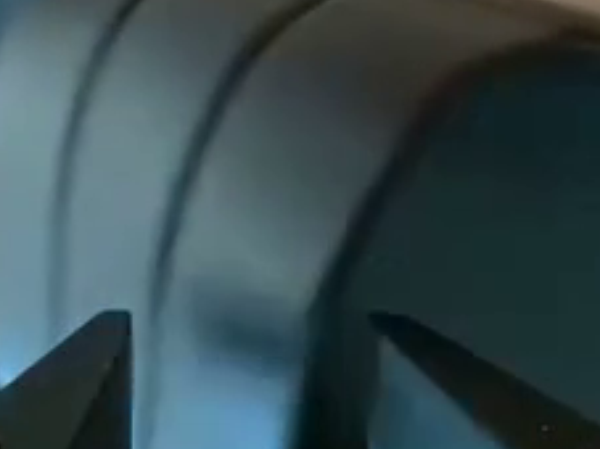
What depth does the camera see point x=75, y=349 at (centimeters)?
Around 8.9 cm

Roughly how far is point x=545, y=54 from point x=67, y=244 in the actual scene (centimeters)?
Around 7.3 cm

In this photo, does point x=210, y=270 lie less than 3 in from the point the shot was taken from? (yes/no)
No

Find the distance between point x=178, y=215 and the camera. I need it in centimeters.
Around 11.5 cm

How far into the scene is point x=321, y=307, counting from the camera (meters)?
Around 0.106 m

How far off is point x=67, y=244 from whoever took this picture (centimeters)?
Around 12.8 cm

